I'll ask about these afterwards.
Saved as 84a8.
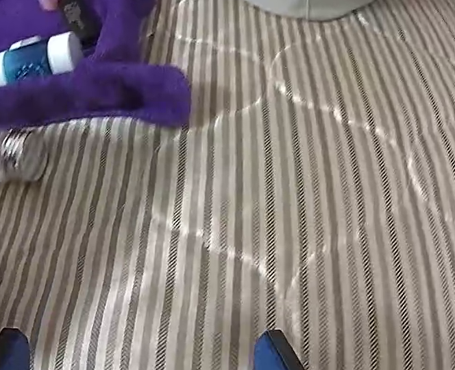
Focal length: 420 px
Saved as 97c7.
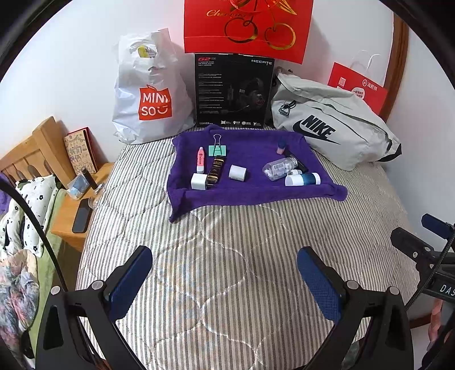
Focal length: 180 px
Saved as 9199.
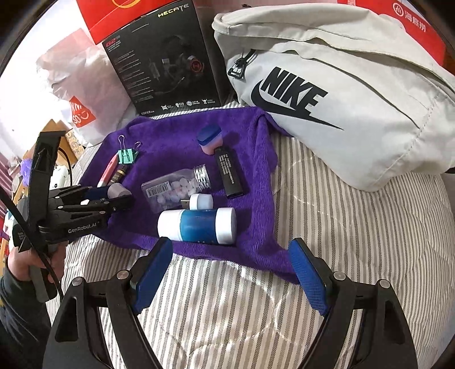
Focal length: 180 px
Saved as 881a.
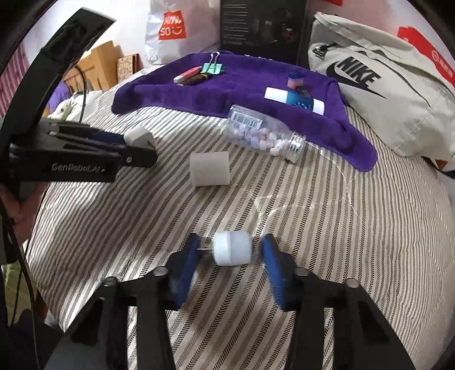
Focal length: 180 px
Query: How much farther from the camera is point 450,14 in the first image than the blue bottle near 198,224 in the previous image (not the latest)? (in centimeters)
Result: 15.1 cm.
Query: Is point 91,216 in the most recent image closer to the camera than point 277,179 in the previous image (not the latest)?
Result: Yep.
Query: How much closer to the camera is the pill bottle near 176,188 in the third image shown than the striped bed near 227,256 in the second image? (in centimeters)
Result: 8.5 cm.
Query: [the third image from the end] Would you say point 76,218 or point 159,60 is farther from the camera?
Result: Point 76,218.
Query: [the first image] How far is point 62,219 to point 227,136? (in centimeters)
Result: 10.4 cm.
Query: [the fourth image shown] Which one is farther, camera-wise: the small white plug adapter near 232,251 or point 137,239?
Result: Point 137,239.
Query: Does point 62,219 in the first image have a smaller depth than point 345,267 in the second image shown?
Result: Yep.
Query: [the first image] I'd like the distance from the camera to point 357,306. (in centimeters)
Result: 18.4 cm.
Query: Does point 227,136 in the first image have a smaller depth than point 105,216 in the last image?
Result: Nope.
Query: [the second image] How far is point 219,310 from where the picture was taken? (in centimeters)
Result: 22.1 cm.
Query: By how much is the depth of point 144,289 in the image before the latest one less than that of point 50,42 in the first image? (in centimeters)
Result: 18.2 cm.
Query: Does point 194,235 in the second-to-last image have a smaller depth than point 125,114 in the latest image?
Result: Yep.
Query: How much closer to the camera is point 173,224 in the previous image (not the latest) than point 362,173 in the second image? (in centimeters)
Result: 26.3 cm.
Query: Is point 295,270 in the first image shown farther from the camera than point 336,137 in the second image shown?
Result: Nope.
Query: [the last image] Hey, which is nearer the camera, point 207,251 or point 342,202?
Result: Point 207,251.
